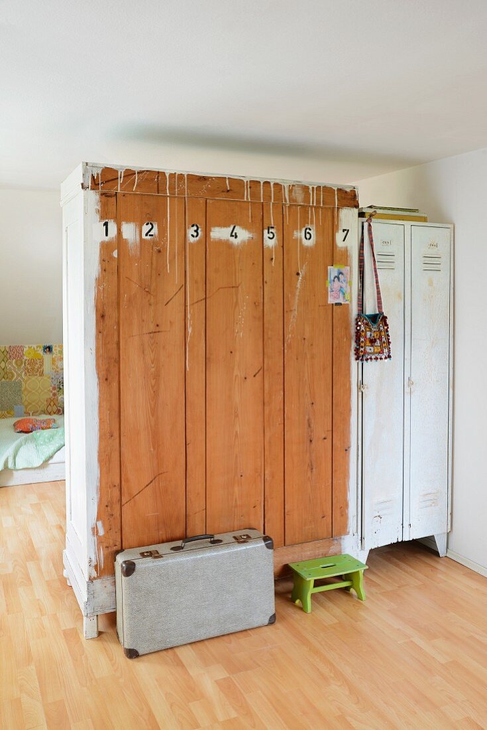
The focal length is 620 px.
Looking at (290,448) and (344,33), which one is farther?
(290,448)

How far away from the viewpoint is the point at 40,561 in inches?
148

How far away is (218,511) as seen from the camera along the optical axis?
322cm

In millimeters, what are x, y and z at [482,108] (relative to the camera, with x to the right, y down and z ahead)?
(1081, -1161, 2826)

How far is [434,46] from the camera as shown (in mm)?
2146

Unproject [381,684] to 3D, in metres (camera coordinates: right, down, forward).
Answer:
(0.57, 1.32, 2.58)

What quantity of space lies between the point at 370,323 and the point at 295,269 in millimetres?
523

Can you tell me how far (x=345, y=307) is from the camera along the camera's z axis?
345 cm

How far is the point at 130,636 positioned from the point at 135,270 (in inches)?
65.4

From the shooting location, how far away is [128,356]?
9.75ft

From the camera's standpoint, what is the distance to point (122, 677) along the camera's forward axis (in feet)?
8.63

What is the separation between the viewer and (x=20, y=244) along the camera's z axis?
568 centimetres

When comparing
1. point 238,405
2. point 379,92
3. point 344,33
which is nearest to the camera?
point 344,33

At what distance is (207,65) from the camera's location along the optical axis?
2.32 metres

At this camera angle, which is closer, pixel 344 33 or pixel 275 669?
pixel 344 33

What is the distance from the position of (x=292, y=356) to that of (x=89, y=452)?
1162mm

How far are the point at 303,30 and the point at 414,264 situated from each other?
189 cm

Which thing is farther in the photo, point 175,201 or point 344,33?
point 175,201

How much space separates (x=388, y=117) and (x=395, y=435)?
1747 mm

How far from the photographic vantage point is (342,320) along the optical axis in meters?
3.45

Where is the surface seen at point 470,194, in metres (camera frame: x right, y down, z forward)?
(1.33, -0.99, 3.64)

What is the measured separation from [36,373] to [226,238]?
3466 mm

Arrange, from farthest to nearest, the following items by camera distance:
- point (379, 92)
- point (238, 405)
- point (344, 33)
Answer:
point (238, 405), point (379, 92), point (344, 33)
